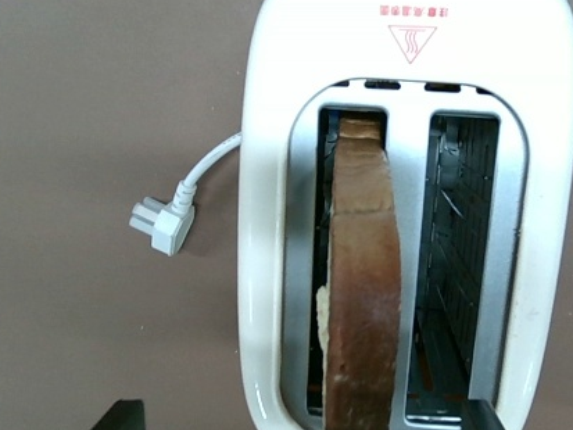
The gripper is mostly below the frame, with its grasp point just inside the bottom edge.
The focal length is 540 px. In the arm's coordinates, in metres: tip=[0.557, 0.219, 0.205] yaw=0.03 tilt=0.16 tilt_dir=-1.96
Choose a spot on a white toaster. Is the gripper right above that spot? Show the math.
White toaster: at (280, 147)
Where the gripper would land: (322, 328)
Offset right in the picture ≈ -0.013 m
Offset up in the picture ≈ 0.074 m
Picture right, in the arm's axes = (cos(yaw), sin(yaw)) = (cos(0.03), sin(0.03)) = (1.000, 0.030)
Picture up, in the arm's axes = (-sin(yaw), cos(yaw)) = (-0.030, 1.000)
Move = offset right × picture right + offset up × picture up = -0.013 × (1.000, 0.030) + 0.074 × (-0.030, 1.000) = (-0.015, 0.074) m
New position = tip + move = (0.557, 0.219) + (-0.015, 0.074) = (0.542, 0.293) m
Distance to move = √((-0.015)² + 0.074²) = 0.076 m
Lined up (within 0.02 m)? 0.076 ≥ 0.02, so no
